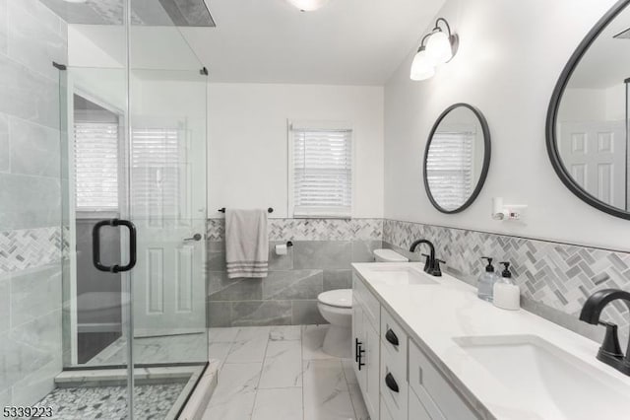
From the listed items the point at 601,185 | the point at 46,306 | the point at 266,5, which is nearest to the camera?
the point at 601,185

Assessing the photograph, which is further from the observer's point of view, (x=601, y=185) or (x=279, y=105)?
(x=279, y=105)

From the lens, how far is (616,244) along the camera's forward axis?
0.74 m

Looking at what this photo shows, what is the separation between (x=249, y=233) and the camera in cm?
246

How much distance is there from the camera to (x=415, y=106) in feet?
6.38

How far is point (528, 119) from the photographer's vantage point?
1.03 metres

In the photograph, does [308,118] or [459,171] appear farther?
[308,118]

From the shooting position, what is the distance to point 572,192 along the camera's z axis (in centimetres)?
85

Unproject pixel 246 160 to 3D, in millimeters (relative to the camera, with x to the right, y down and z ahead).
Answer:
(-659, -479, 2549)

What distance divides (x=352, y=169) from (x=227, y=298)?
1.73 metres

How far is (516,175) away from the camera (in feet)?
3.57

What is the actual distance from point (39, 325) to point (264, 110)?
2151mm

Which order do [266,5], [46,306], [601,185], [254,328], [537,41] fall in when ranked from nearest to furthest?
[601,185] < [537,41] < [46,306] < [266,5] < [254,328]

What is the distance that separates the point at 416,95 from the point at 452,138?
59 cm

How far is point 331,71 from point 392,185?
1145mm

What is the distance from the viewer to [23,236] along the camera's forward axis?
1.21 metres

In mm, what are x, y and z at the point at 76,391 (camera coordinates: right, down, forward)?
(-1155, 879, 1281)

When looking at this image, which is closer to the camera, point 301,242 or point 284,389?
point 284,389

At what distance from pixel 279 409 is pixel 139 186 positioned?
4.79 feet

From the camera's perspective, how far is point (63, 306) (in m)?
1.35

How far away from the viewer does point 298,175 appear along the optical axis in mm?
2559

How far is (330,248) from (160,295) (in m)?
1.49

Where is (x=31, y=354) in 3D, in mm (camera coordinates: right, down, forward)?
(-1346, 683, 1255)
